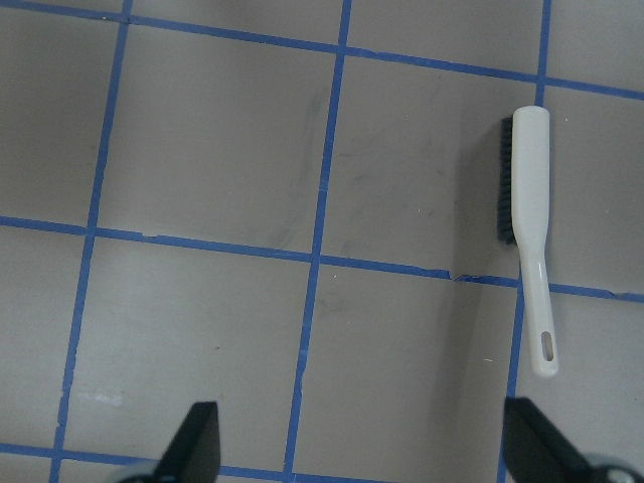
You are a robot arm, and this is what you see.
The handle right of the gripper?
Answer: Yep.
